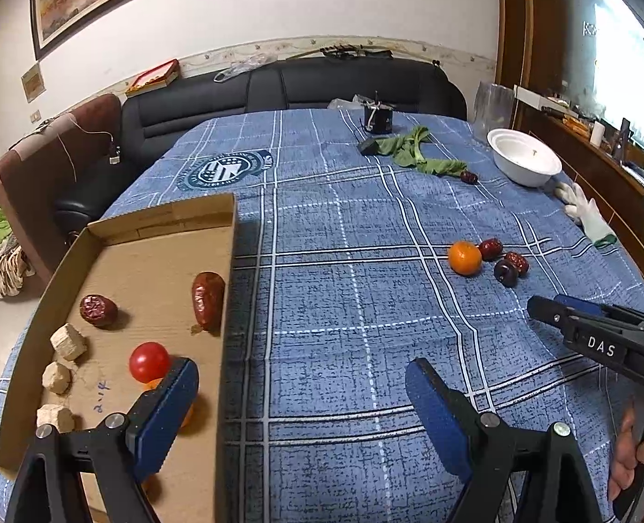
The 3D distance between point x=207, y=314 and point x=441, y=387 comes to 16 cm.
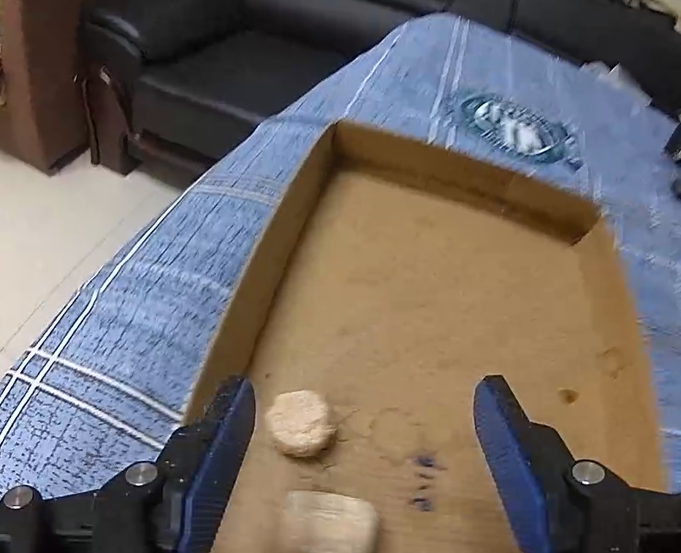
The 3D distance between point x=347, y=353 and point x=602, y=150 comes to 40 cm.
